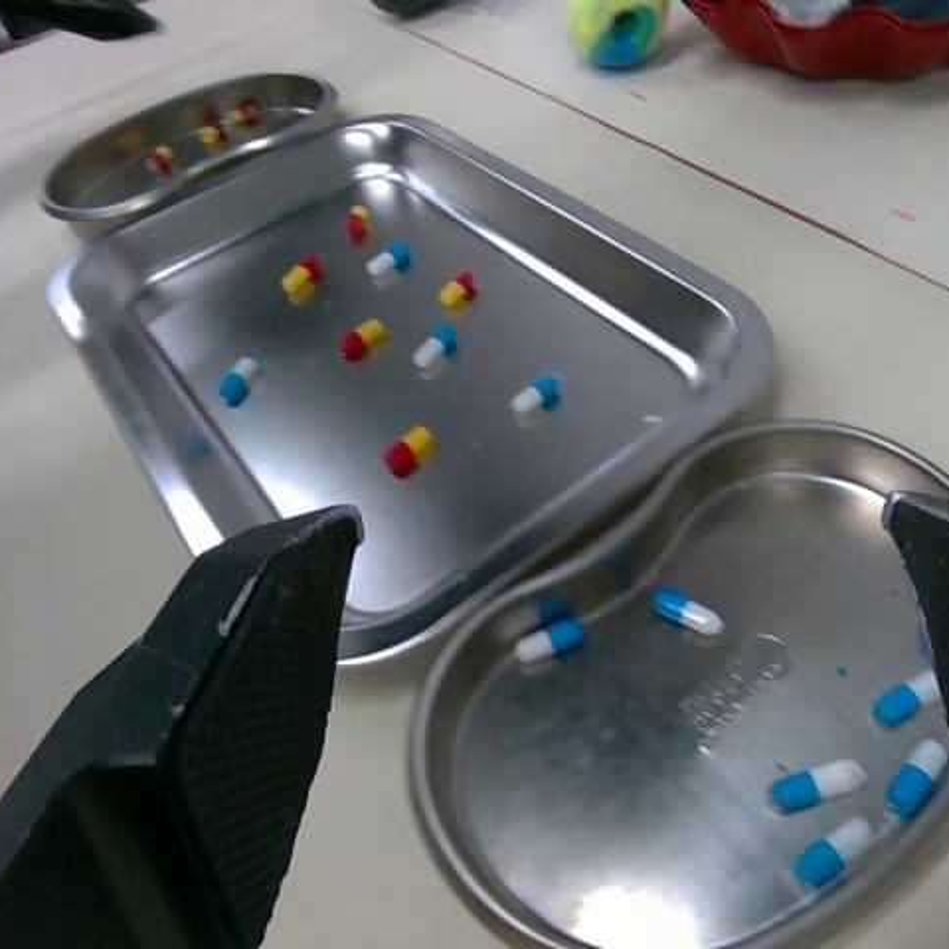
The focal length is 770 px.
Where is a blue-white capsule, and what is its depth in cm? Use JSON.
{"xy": [914, 785], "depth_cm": 18.6}
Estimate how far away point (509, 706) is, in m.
0.21
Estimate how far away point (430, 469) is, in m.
0.29
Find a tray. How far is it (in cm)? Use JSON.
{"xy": [594, 781], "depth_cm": 20.2}
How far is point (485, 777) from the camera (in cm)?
20.2
